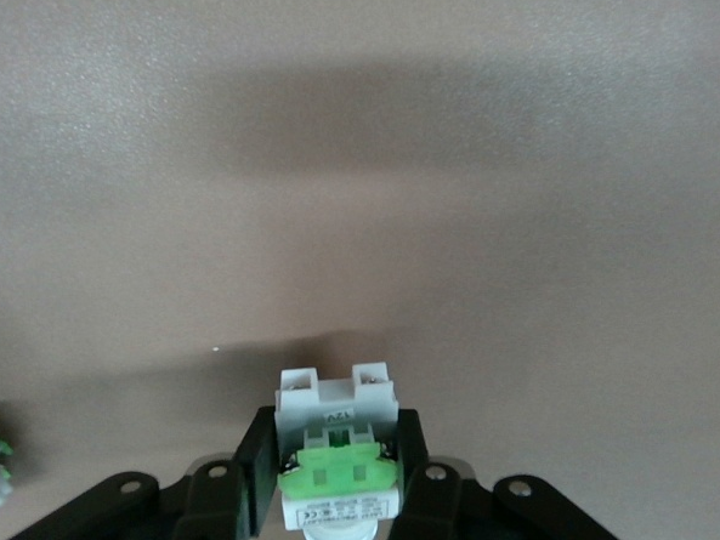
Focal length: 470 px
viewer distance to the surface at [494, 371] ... 7.4 inches
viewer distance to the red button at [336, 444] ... 5.5 inches
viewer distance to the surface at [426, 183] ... 6.3 inches
